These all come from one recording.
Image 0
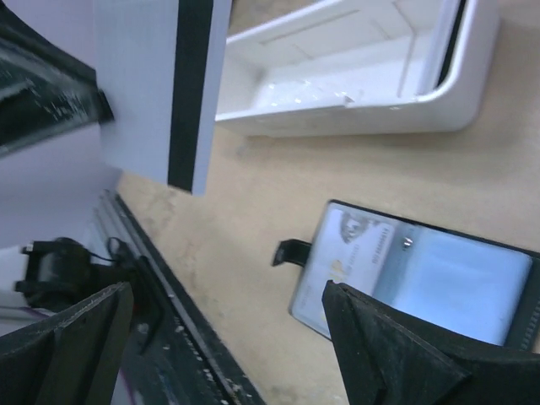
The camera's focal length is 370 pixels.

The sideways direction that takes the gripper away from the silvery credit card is left.
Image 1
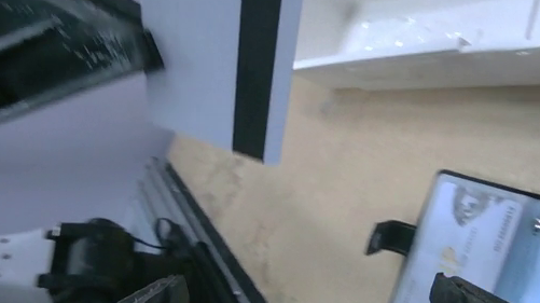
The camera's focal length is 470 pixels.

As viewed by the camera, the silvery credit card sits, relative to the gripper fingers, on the right.
